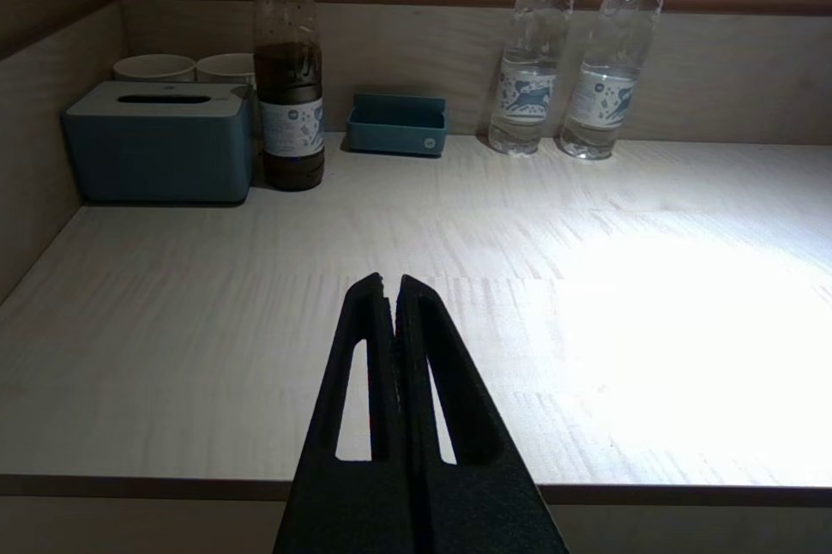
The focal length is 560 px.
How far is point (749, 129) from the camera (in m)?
0.71
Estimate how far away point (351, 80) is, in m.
0.68
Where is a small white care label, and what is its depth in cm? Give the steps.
Position in the image: (291, 121)
Edges: (263, 130), (322, 127)
Size in the image = sqrt((322 - 263)^2 + (130 - 127)^2) = 59 px
Real size ≈ 5.8 cm
Distance from the camera = focal length * real size / size in the image = 560 * 5.8 / 59 = 55.1 cm
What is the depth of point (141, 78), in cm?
58.2
